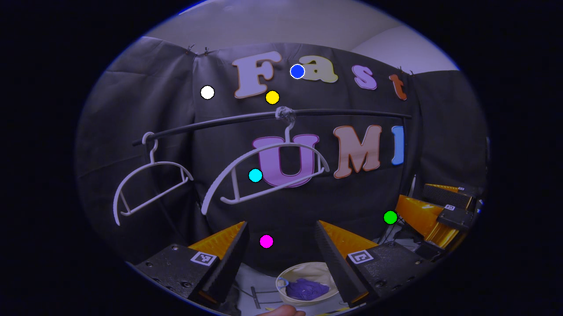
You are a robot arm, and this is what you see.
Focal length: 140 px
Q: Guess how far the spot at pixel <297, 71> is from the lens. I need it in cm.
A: 59.2 centimetres.
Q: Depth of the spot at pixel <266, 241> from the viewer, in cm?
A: 67.2 centimetres.
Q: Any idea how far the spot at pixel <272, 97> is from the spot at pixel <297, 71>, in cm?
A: 22.7 centimetres.
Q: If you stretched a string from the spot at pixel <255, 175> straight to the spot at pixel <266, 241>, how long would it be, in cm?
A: 44.5 centimetres.
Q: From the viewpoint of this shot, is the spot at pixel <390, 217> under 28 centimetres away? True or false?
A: False.
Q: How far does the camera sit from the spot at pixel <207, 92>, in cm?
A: 58.6 centimetres.
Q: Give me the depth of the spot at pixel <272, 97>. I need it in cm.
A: 60.6 centimetres.
